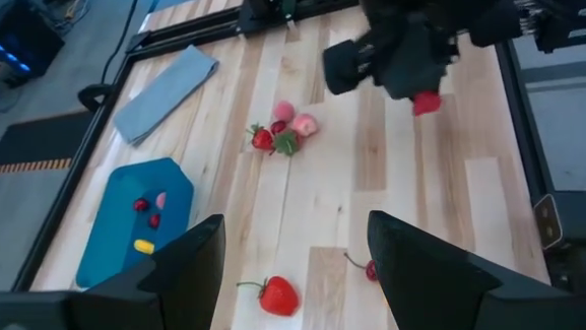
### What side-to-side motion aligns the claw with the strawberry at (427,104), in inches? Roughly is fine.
6in right

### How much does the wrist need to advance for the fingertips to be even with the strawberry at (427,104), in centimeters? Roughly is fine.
23cm

